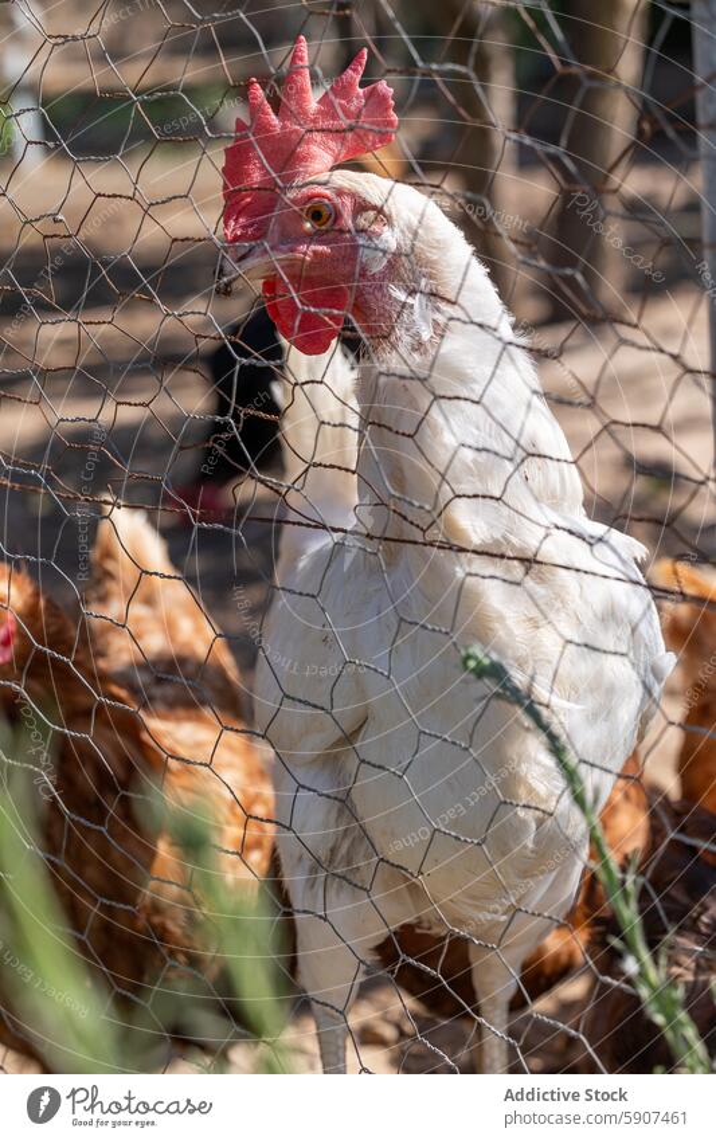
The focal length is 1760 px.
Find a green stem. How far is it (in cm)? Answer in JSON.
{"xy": [611, 880], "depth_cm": 57.3}
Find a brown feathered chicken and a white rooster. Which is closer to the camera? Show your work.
Brown feathered chicken: at (180, 710), depth ≈ 98.8 cm
White rooster: at (418, 579), depth ≈ 71.0 cm
Compare the depths: 71.0 < 98.8
Answer: white rooster
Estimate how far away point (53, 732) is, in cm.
87.4
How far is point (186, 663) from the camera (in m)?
1.030
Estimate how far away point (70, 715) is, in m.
0.903
